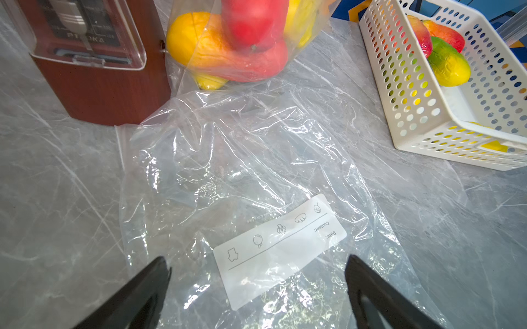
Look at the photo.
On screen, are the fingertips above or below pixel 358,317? above
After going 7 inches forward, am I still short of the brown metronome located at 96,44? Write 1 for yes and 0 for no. 0
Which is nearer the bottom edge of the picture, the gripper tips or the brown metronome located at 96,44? the gripper tips
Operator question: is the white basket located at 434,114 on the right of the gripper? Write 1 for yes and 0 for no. 1
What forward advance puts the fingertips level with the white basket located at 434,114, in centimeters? approximately 17.1 centimeters
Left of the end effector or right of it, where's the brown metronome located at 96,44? left
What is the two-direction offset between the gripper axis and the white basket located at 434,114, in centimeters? 22.3 centimeters right, 3.2 centimeters up
